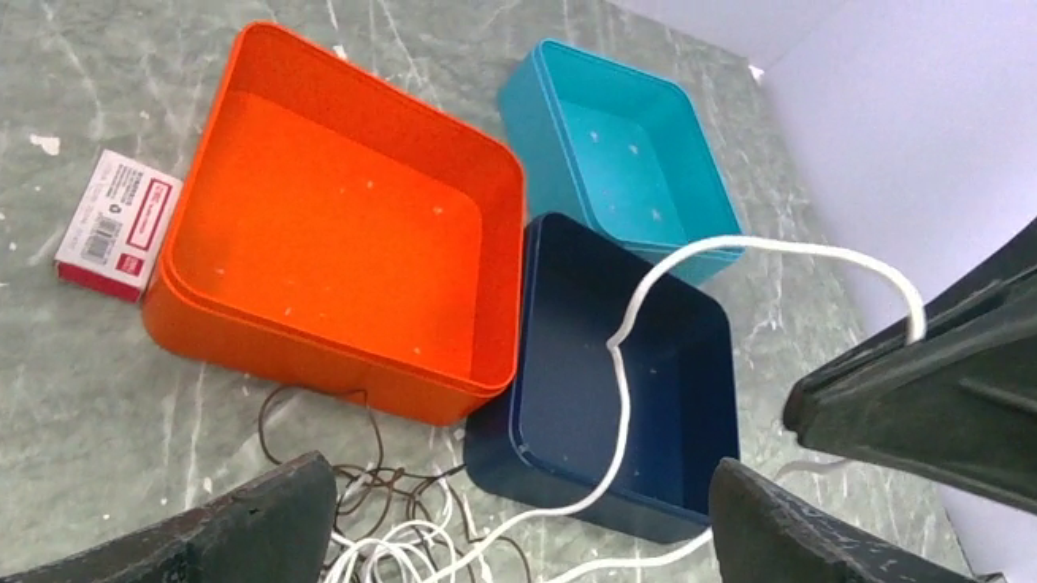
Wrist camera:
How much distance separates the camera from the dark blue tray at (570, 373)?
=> 48.9 cm
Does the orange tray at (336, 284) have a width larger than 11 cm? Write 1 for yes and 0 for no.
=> 1
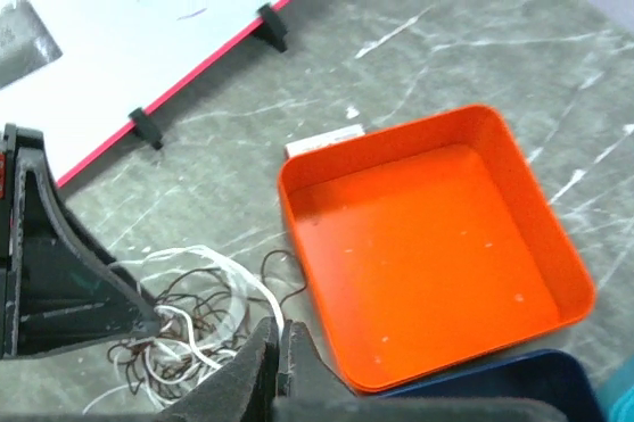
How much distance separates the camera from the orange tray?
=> 40.0 cm
